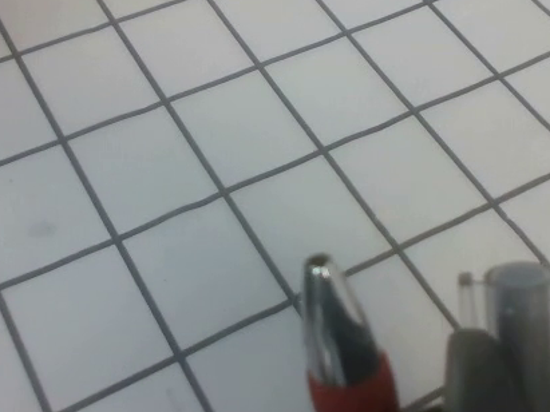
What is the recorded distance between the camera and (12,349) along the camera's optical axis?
242 millimetres

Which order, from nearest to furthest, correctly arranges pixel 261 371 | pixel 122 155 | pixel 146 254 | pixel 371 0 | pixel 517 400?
pixel 517 400, pixel 261 371, pixel 146 254, pixel 122 155, pixel 371 0

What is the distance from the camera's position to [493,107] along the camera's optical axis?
303 mm

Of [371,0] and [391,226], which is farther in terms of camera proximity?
[371,0]

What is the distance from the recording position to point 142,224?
270mm

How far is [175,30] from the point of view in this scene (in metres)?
0.32

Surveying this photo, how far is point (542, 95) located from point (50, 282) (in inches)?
7.52

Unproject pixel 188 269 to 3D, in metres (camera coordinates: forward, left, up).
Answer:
(0.259, 0.028, -0.020)

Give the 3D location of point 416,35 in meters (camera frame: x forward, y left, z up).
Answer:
(0.325, -0.057, 0.068)

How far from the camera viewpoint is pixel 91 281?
0.26 m

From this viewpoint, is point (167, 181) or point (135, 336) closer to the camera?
point (135, 336)

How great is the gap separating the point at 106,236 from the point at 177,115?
0.06 metres

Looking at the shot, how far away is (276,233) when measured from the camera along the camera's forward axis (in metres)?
0.27

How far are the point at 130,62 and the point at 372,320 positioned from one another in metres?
0.14

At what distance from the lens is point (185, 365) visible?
240 millimetres

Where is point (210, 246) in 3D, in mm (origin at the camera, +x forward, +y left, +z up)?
(265, 21, -13)

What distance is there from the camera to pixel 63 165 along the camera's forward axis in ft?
0.93

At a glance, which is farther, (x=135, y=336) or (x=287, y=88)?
(x=287, y=88)

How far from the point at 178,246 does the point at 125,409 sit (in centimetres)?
5.7

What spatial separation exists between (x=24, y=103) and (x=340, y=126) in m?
0.12

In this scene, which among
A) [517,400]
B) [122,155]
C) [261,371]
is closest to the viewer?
[517,400]

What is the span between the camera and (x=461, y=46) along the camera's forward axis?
0.32 meters

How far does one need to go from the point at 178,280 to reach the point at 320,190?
59 millimetres
